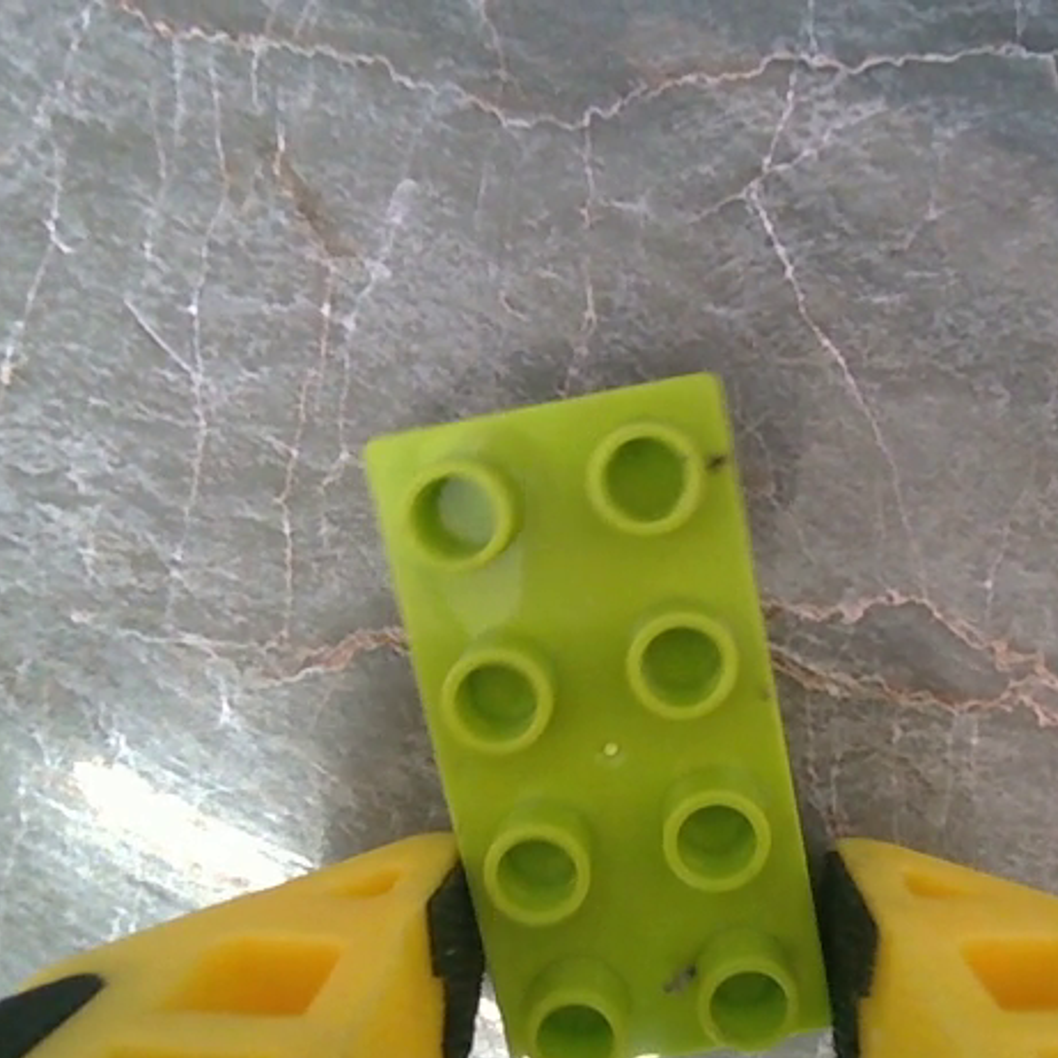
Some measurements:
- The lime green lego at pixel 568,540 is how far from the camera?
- 0.078 m or so.
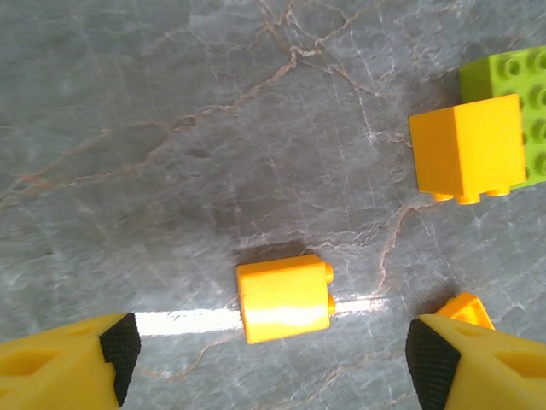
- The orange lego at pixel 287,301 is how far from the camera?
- 0.147 m or so.
